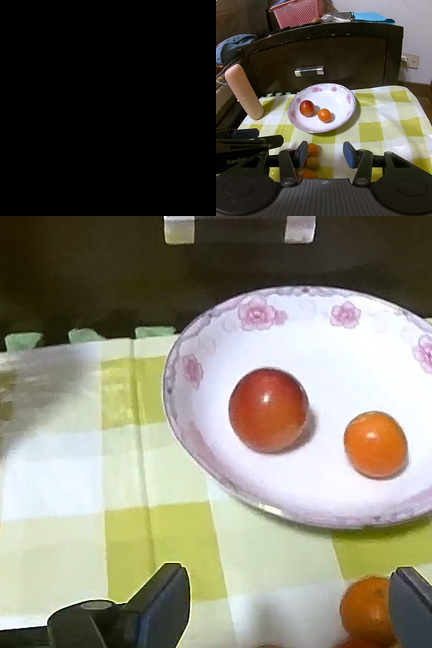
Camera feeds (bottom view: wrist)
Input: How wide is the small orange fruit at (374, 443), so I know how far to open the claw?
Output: 3.3 cm
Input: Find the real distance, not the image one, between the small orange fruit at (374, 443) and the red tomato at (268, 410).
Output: 5.7 cm
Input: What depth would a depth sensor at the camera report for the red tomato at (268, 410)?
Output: 29.5 cm
